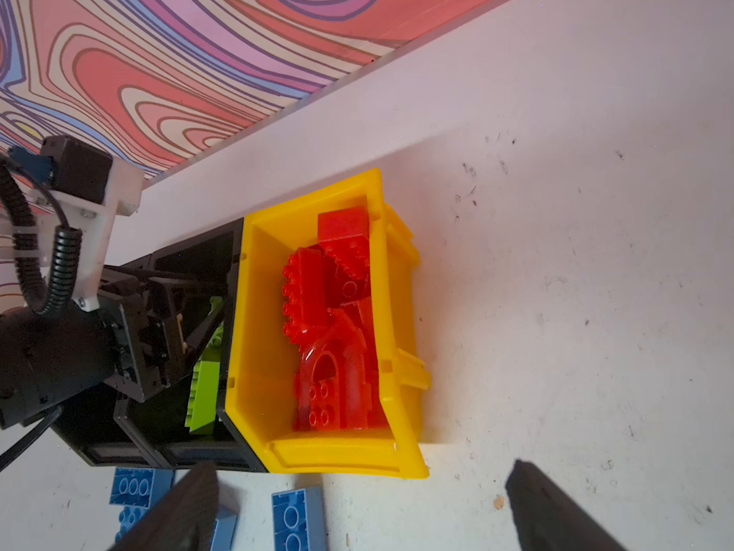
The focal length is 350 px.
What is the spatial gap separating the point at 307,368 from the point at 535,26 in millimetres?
334

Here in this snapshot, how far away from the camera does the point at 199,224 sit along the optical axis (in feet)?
1.481

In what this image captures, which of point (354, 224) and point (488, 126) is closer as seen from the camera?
point (354, 224)

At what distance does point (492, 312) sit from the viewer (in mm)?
250

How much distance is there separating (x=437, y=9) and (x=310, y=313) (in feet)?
1.088

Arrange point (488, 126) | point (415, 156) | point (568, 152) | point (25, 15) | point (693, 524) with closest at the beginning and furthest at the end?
point (693, 524)
point (568, 152)
point (488, 126)
point (415, 156)
point (25, 15)

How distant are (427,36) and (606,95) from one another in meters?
0.198

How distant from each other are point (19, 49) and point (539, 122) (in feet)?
1.874

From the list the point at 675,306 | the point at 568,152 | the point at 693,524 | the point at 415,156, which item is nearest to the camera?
the point at 693,524

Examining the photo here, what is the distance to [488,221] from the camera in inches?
10.74

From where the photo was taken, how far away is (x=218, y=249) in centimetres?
31.1

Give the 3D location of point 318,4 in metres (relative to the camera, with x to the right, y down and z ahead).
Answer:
(-0.051, -0.264, 0.369)

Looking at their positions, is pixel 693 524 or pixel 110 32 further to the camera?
pixel 110 32

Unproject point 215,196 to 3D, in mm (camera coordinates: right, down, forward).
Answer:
(-198, -95, 454)

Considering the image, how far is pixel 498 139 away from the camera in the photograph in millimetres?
292

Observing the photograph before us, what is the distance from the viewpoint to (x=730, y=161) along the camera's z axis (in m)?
0.216

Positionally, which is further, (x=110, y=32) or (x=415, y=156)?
(x=110, y=32)

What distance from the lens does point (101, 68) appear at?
42.3 centimetres

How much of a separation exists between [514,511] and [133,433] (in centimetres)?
30.5

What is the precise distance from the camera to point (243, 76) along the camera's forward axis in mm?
436

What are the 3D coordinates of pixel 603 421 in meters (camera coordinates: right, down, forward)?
(0.136, 0.078, 0.203)

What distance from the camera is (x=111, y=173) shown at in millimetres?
210

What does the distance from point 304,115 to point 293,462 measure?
0.351m
